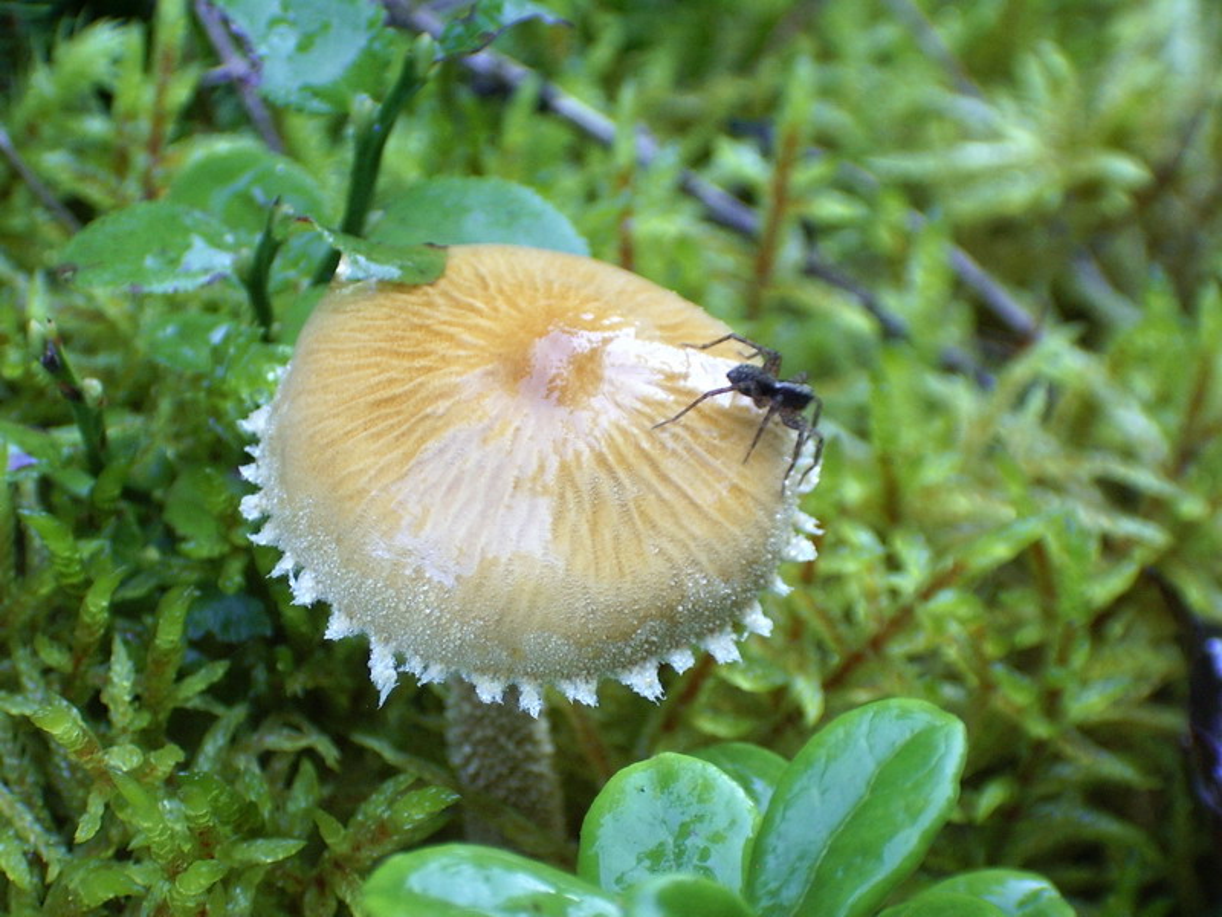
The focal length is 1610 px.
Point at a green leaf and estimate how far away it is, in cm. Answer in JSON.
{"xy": [477, 216], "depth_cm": 12.3}
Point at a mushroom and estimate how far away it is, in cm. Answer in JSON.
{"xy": [523, 483], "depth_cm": 10.3}
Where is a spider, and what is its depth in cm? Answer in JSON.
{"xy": [770, 399], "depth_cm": 10.9}
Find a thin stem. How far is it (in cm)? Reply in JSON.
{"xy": [371, 159], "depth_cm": 11.9}
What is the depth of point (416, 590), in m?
0.10
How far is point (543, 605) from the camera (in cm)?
10.1
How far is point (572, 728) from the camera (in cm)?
13.9
